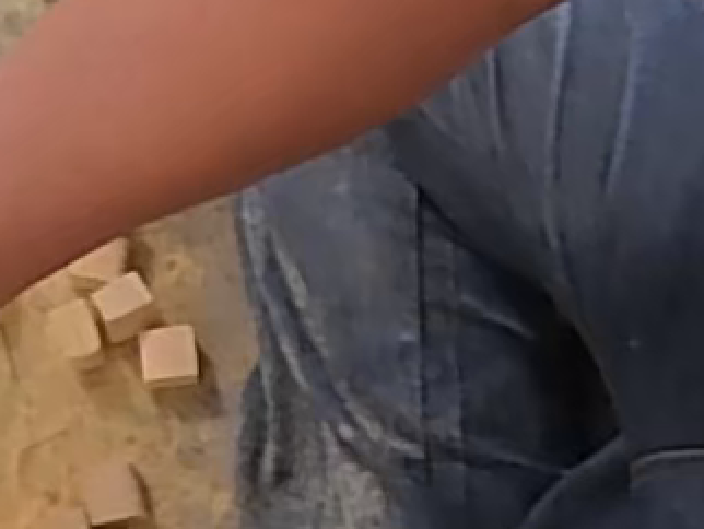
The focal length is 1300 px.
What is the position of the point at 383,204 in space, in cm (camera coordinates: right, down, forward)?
(1.3, -2.6, 55.4)

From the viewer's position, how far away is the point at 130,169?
0.380m

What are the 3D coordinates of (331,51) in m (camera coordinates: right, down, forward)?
(-0.006, -0.058, 0.353)

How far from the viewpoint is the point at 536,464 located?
568mm

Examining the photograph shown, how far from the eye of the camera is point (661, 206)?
1.532ft

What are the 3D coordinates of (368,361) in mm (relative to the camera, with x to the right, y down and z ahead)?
(6, 41, 567)

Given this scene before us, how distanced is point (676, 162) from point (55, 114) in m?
0.222

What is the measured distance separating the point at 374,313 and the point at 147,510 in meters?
0.153

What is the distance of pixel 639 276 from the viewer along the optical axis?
0.461 m

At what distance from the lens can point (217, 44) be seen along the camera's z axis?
1.177 feet

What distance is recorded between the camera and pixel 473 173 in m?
0.529

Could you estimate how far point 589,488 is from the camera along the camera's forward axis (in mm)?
551

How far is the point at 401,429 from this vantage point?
1.835 ft

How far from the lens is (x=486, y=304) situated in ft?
1.839

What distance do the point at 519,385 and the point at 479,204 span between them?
83 mm
